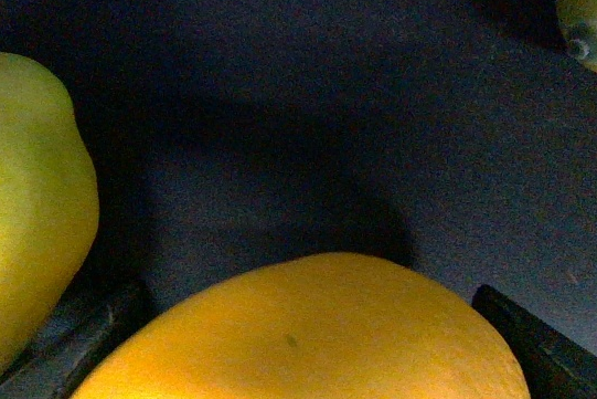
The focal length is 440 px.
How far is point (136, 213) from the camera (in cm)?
10.9
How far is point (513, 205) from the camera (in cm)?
12.1
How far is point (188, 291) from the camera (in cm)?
11.0
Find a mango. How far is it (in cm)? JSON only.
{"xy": [292, 371], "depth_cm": 5.8}
